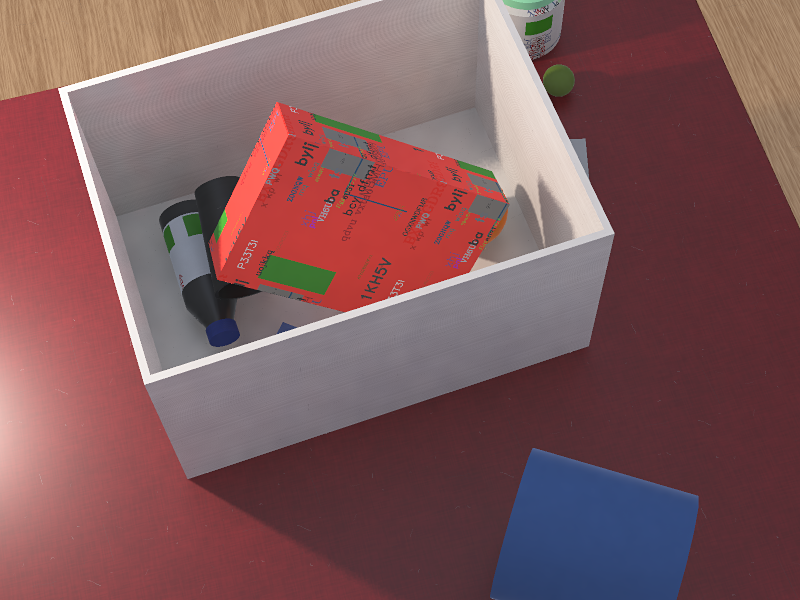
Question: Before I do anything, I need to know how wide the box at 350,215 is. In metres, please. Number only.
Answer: 0.23

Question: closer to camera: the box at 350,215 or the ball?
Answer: box

